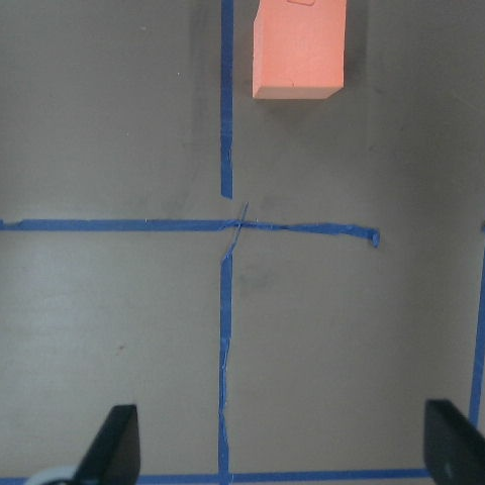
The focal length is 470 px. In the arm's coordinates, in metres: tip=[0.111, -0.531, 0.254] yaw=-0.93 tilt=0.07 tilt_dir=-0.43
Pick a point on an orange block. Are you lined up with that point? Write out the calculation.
Orange block: at (298, 34)
Where the gripper would land: (242, 288)
Gap right in the image: about 0.039 m
Gap up in the image: about 0.192 m
Image right, in the arm's axes = (cos(yaw), sin(yaw)) = (cos(-0.93), sin(-0.93)) = (0.598, -0.802)
Image up, in the arm's axes = (-sin(yaw), cos(yaw)) = (0.802, 0.598)
Move = gap right * image right + gap up * image up = 0.039 * (0.598, -0.802) + 0.192 * (0.802, 0.598) = (0.177, 0.084) m
Goal = tip + move = (0.111, -0.531) + (0.177, 0.084) = (0.288, -0.447) m
Distance to move = sqrt(0.177^2 + 0.084^2) = 0.196 m
Lined up (within 0.02 m)? 0.196 >= 0.02, so no
